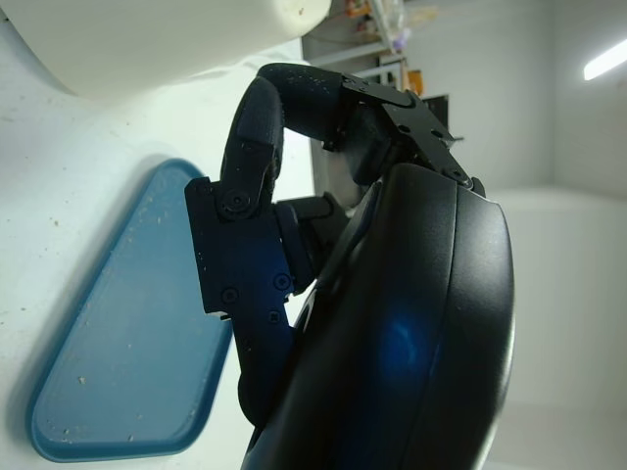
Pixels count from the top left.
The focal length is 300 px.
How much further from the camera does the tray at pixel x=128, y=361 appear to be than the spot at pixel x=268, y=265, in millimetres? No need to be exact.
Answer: It's 150 mm deeper.
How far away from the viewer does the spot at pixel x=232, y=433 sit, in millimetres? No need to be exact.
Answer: Looks like 327 mm.
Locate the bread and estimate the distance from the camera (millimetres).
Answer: The camera can't see the bread from here.
